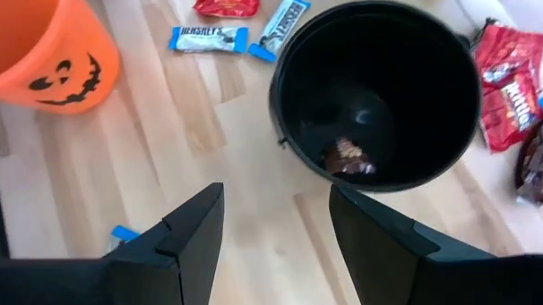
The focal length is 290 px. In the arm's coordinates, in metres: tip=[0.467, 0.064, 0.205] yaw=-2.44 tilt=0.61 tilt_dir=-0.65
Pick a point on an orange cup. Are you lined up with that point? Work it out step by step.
Orange cup: pixel (47, 58)
Spot straight below the gripper: (298, 212)
Error right in the image ≈ -0.191 m
Error up in the image ≈ 0.118 m
Image right, in the arm's axes = (cos(yaw), sin(yaw)) = (cos(-2.44), sin(-2.44)) = (-0.764, -0.645)
Image up, in the arm's axes = (-sin(yaw), cos(yaw)) = (0.645, -0.764)
Move = error right × image right + error up × image up = -0.191 × (-0.764, -0.645) + 0.118 × (0.645, -0.764) = (0.222, 0.033) m
New position = tip + move = (0.467, 0.064) + (0.222, 0.033) = (0.689, 0.097) m
Distance to move = √(0.222² + 0.033²) = 0.224 m
Lined up (within 0.02 m)? 0.224 ≥ 0.02, so no
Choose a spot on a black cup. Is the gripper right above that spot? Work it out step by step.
Black cup: pixel (375, 85)
Spot straight below the gripper: (298, 212)
Error right in the image ≈ 0.087 m
Error up in the image ≈ 0.134 m
Image right, in the arm's axes = (cos(yaw), sin(yaw)) = (cos(-2.44), sin(-2.44)) = (-0.764, -0.645)
Image up, in the arm's axes = (-sin(yaw), cos(yaw)) = (0.645, -0.764)
Move = error right × image right + error up × image up = 0.087 × (-0.764, -0.645) + 0.134 × (0.645, -0.764) = (0.020, -0.158) m
New position = tip + move = (0.467, 0.064) + (0.020, -0.158) = (0.487, -0.094) m
Distance to move = √(0.020² + (-0.158)²) = 0.159 m
Lined up (within 0.02 m)? 0.159 ≥ 0.02, so no
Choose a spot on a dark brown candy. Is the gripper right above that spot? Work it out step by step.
Dark brown candy: pixel (347, 161)
Spot straight below the gripper: (298, 212)
Error right in the image ≈ 0.043 m
Error up in the image ≈ 0.041 m
Image right, in the arm's axes = (cos(yaw), sin(yaw)) = (cos(-2.44), sin(-2.44)) = (-0.764, -0.645)
Image up, in the arm's axes = (-sin(yaw), cos(yaw)) = (0.645, -0.764)
Move = error right × image right + error up × image up = 0.043 × (-0.764, -0.645) + 0.041 × (0.645, -0.764) = (-0.006, -0.059) m
New position = tip + move = (0.467, 0.064) + (-0.006, -0.059) = (0.461, 0.005) m
Distance to move = √((-0.006)² + (-0.059)²) = 0.059 m
Lined up (within 0.02 m)? 0.059 ≥ 0.02, so no
